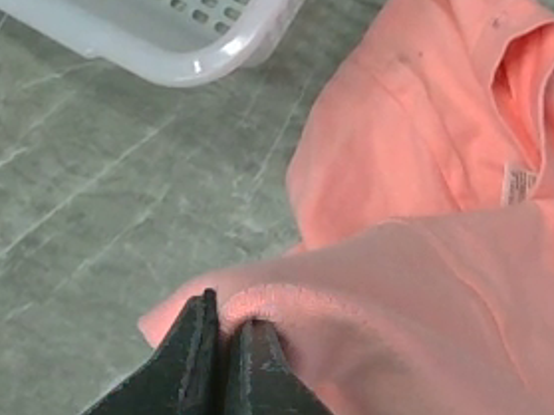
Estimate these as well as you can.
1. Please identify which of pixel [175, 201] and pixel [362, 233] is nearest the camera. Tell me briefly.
Pixel [362, 233], it seems.
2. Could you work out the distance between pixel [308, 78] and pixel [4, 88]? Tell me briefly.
Around 18.4 centimetres, point to point.
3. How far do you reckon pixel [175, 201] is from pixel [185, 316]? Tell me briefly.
Best guess: 29.0 centimetres.
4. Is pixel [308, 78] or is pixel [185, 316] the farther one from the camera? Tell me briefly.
Pixel [308, 78] is deeper.
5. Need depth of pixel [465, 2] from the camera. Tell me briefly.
Estimated at 36.6 centimetres.
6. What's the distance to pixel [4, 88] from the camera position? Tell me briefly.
I'd estimate 45.9 centimetres.
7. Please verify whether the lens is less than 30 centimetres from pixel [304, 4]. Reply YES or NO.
NO
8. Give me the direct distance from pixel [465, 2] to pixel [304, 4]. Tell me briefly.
Roughly 9.1 centimetres.
